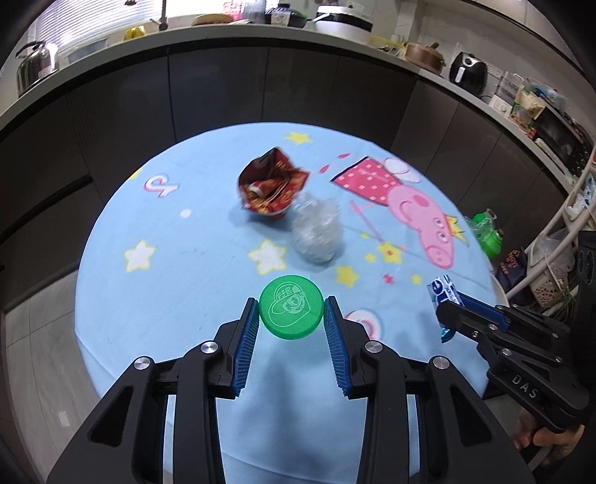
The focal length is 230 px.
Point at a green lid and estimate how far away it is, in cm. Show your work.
Pixel: (290, 303)
Edges: (291, 275), (291, 339)
Apparent span = 339 - 275 = 64 px
Real span ≈ 3.6 cm
Distance = focal length × real span / apparent span = 230 × 3.6 / 64 = 12.9 cm
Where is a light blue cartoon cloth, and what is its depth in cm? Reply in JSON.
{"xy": [174, 257], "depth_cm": 20.3}
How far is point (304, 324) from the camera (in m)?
0.117
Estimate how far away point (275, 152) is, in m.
0.238
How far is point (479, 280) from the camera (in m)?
0.235
